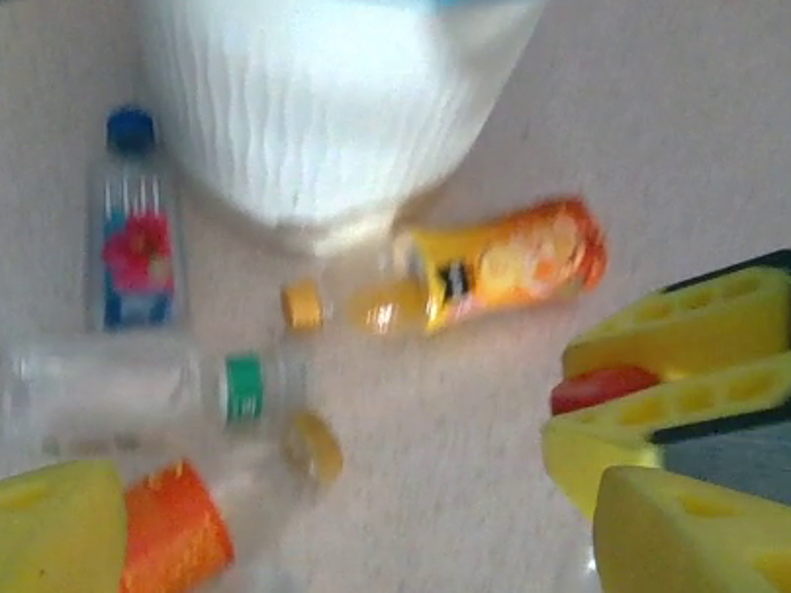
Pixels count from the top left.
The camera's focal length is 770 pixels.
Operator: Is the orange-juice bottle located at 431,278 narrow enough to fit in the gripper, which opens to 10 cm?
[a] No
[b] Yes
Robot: b
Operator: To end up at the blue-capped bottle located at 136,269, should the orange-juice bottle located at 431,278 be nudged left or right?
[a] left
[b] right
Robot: a
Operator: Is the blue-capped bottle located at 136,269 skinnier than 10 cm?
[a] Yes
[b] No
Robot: a
